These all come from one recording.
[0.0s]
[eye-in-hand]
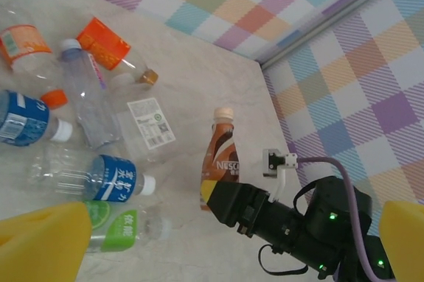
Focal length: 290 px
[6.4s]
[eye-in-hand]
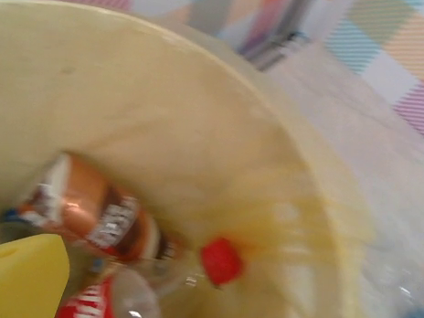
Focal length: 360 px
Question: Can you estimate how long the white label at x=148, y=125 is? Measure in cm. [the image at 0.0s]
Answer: 8.3 centimeters.

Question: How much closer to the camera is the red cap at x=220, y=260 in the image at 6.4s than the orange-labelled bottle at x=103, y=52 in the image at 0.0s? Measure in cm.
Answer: 23.3 centimeters.

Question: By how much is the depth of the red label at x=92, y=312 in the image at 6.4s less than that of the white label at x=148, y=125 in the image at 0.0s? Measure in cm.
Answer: 23.6 centimeters.

